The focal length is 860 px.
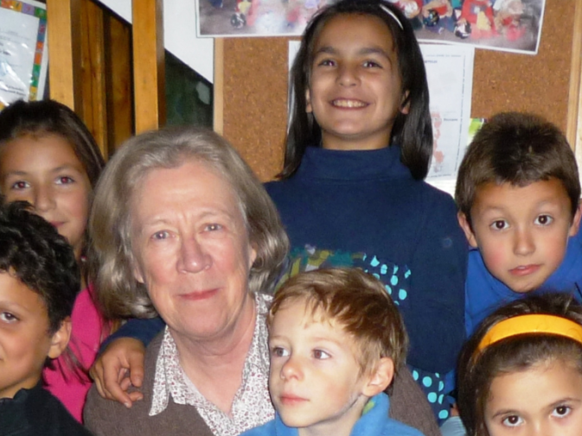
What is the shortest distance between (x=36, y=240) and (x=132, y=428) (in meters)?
0.40

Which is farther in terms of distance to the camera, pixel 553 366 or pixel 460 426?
pixel 460 426

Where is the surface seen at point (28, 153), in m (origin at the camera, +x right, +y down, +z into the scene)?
(-0.59, -0.15, 2.09)

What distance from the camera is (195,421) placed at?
159 cm

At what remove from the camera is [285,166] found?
2118 mm

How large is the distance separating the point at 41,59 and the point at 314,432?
144cm

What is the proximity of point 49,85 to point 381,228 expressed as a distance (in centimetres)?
105

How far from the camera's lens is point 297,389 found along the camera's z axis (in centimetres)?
138

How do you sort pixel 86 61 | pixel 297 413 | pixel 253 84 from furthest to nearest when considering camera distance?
pixel 86 61, pixel 253 84, pixel 297 413

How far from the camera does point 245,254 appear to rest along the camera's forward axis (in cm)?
161

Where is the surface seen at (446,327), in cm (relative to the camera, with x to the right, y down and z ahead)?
(33, 23, 179)

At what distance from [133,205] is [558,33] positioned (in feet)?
3.98

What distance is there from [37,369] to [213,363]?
33 cm

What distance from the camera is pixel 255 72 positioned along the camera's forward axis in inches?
92.5

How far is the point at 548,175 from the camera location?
1.87m

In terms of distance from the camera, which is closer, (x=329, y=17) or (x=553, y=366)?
(x=553, y=366)

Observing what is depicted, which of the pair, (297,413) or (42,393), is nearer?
(297,413)

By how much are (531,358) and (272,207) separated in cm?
58

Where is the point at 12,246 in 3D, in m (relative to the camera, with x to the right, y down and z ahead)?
(-0.50, 0.05, 1.66)

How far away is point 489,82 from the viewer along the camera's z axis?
7.32 feet

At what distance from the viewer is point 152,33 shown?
2327 mm

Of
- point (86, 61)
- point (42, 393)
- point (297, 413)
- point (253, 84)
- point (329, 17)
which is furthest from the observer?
point (86, 61)

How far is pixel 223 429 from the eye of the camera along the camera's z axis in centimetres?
159
